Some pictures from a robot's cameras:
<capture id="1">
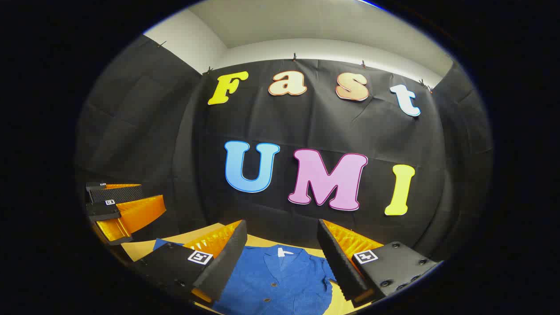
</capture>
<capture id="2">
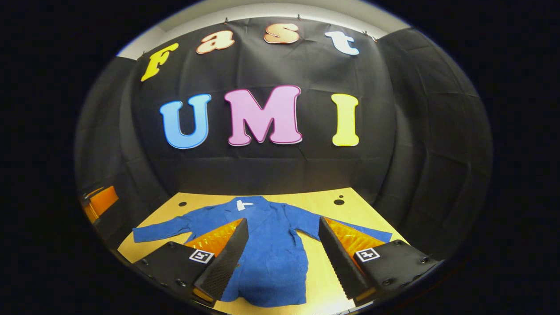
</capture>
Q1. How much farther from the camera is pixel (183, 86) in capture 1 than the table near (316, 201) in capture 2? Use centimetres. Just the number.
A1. 17.7

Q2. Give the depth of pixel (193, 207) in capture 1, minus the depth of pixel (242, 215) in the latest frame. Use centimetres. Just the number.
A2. 21.7

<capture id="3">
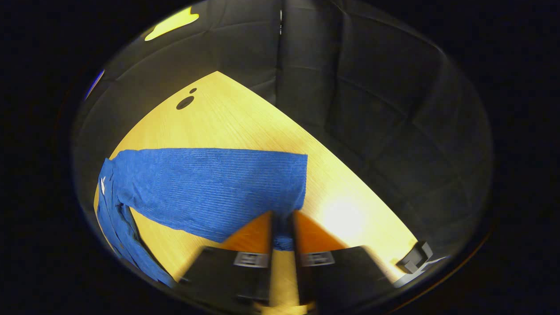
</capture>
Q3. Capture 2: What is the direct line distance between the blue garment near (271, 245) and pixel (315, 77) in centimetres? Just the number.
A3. 82.9

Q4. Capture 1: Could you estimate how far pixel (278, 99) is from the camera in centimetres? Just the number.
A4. 79.5

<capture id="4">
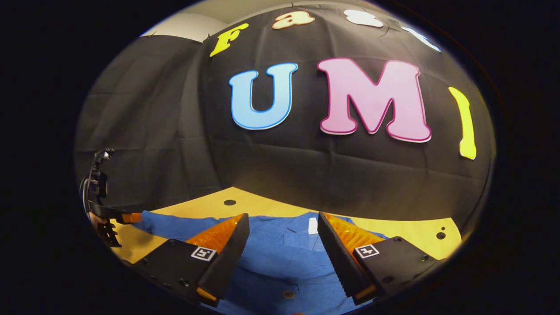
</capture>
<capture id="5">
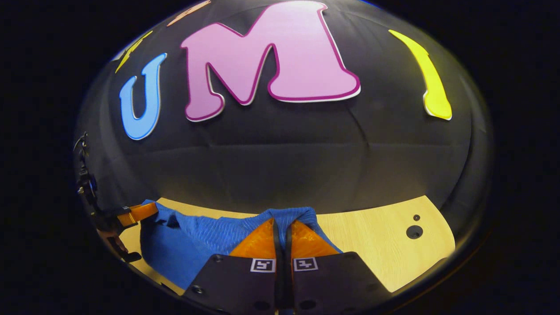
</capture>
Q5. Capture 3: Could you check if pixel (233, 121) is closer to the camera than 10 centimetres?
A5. Nope

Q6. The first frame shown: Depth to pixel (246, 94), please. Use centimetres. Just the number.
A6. 86.7

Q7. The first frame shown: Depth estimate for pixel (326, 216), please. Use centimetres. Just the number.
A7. 60.5

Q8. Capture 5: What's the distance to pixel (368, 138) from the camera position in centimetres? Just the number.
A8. 22.5

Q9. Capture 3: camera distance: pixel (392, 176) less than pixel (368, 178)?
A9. Yep

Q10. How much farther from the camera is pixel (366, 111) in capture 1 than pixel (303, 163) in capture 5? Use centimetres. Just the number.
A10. 36.6

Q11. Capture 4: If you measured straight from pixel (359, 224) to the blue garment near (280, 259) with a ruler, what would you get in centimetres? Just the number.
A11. 28.6

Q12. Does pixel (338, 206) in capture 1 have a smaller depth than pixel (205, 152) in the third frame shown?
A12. Nope

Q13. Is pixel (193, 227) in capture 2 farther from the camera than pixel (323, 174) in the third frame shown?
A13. Yep

